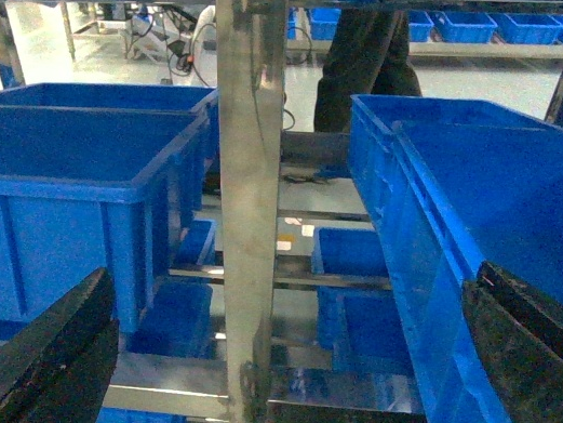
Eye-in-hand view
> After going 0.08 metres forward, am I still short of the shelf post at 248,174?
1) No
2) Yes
2) Yes
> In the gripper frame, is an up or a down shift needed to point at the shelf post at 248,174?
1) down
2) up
1) down
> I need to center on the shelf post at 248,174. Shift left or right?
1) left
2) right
1) left
